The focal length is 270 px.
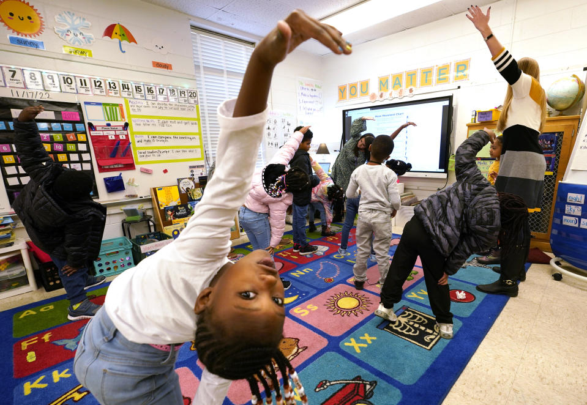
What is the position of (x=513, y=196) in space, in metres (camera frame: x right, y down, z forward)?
(1.26, -0.03, 1.52)

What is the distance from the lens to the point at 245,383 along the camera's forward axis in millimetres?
1459

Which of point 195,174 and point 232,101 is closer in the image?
point 232,101

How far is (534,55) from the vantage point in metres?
3.13

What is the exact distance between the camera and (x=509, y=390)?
4.43 feet

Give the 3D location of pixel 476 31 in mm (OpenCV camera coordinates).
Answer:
(2409, -2252, 3498)

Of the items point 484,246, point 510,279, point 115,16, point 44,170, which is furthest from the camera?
point 115,16

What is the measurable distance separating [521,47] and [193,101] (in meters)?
4.15

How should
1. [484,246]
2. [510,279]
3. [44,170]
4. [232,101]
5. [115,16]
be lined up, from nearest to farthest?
[232,101] < [484,246] < [44,170] < [510,279] < [115,16]

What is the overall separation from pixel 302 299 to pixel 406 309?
822 mm

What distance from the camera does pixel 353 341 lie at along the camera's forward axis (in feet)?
5.66

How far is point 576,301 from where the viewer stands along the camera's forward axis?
81.5 inches

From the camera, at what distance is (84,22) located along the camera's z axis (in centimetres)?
273

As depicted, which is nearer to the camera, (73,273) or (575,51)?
(73,273)

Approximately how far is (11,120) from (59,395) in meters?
2.52

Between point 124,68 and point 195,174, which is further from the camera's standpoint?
point 195,174

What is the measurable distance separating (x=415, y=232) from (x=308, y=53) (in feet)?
14.7

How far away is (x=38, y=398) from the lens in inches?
55.0

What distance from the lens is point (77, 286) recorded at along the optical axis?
210 centimetres

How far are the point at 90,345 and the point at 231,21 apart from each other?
4122 mm

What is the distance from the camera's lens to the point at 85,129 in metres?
2.84

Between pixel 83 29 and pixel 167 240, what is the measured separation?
7.73 ft

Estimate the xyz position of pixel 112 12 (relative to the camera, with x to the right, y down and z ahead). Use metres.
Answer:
(-1.97, -2.06, 2.88)
